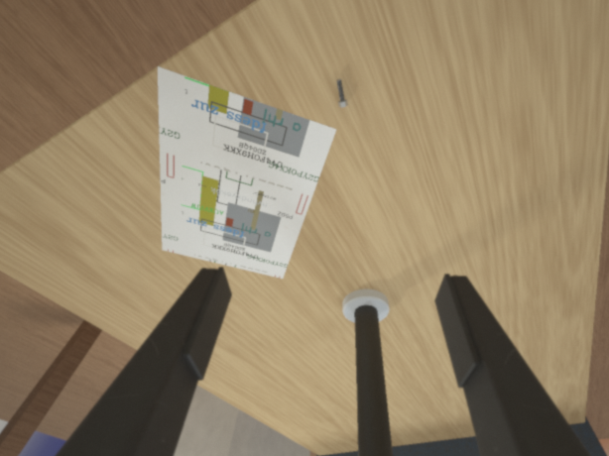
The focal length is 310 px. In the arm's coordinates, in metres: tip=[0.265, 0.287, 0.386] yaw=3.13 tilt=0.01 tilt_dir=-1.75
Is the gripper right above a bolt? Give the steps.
Bolt: pixel (341, 94)
Spot straight below the gripper: (339, 75)
Offset right in the picture ≈ 0.003 m
Offset up in the picture ≈ -0.018 m
Picture right, in the arm's axes = (cos(yaw), sin(yaw)) = (cos(3.13), sin(3.13)) = (-1.000, 0.012)
Picture up, in the arm's axes = (-sin(yaw), cos(yaw)) = (-0.012, -1.000)
Move = offset right × picture right + offset up × picture up = 0.003 × (-1.000, 0.012) + (-0.018) × (-0.012, -1.000) = (-0.003, 0.018) m
New position = tip + move = (0.265, 0.287) + (-0.003, 0.018) = (0.262, 0.305) m
Length of the move = √((-0.003)² + 0.018²) = 0.018 m
Lined up (within 0.02 m)? 0.018 < 0.02, so yes
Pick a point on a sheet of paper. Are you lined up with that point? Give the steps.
Sheet of paper: pixel (234, 174)
Spot straight below the gripper: (339, 75)
Offset right in the picture ≈ -0.142 m
Offset up in the picture ≈ -0.130 m
Picture right, in the arm's axes = (cos(yaw), sin(yaw)) = (cos(3.13), sin(3.13)) = (-1.000, 0.012)
Picture up, in the arm's axes = (-sin(yaw), cos(yaw)) = (-0.012, -1.000)
Move = offset right × picture right + offset up × picture up = -0.142 × (-1.000, 0.012) + (-0.130) × (-0.012, -1.000) = (0.144, 0.128) m
New position = tip + move = (0.265, 0.287) + (0.144, 0.128) = (0.409, 0.415) m
Length of the move = √(0.144² + 0.128²) = 0.193 m
Lined up (within 0.02 m)? 0.193 ≥ 0.02, so no
